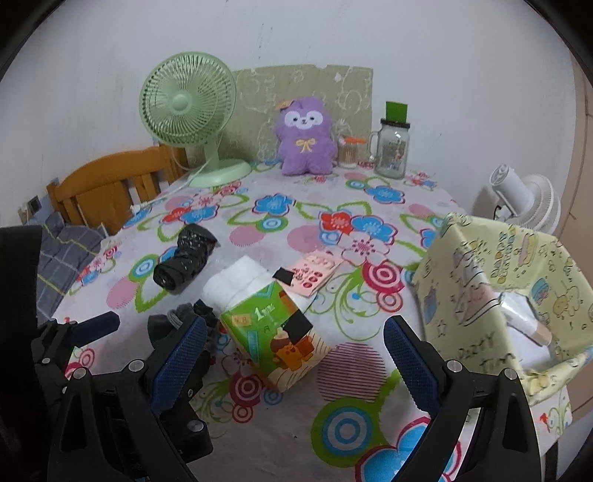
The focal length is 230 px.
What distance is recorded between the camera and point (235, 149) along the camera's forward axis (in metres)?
0.61

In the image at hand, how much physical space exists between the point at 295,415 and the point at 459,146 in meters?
0.79

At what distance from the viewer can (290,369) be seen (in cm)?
14.4

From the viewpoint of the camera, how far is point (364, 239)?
300 millimetres

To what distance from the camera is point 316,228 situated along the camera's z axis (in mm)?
326

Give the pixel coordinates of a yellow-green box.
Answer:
(460, 309)

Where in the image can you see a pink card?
(315, 273)

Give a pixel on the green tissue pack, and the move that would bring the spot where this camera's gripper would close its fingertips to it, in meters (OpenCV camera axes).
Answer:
[275, 340], offset (-0.015, 0.024, 0.022)

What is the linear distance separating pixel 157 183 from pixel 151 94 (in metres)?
0.40

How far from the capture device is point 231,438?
0.12 meters

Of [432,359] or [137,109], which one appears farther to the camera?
[137,109]

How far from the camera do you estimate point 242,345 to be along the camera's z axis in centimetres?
14.8

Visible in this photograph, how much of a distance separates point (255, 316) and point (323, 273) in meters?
0.10

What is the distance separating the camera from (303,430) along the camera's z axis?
128 mm

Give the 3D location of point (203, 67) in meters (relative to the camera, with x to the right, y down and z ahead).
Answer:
(-0.172, -0.353, 0.298)

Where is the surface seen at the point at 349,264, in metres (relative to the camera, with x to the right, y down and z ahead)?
(0.064, 0.012, 0.265)

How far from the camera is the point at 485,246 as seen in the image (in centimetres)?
16.1

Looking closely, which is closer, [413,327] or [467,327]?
[467,327]

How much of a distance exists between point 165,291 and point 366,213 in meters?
0.32

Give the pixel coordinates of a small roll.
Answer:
[526,326]
